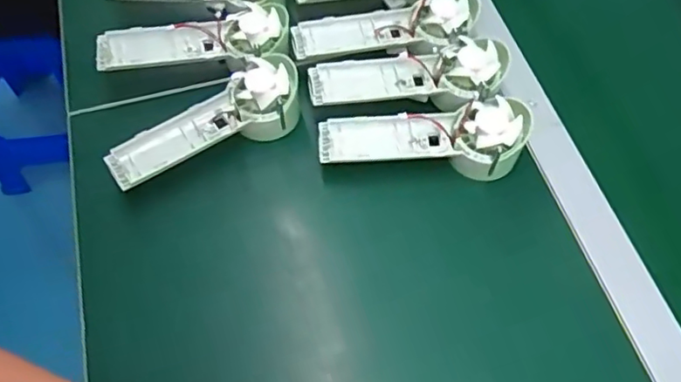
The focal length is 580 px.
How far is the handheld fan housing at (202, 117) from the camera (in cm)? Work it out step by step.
Edge pixels: (119, 189), (298, 73)
Real size ≈ 18.7 cm
Size in the image = √((298 − 119)² + (189 − 73)²) = 213 px
Distance = focal length × real size ÷ size in the image = 580 × 18.7 ÷ 213 = 50.9 cm
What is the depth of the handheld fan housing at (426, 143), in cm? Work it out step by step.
Edge pixels: (318, 156), (532, 128)
Real size ≈ 18.6 cm
Size in the image = √((532 − 318)² + (156 − 128)²) = 216 px
Distance = focal length × real size ÷ size in the image = 580 × 18.6 ÷ 216 = 49.9 cm
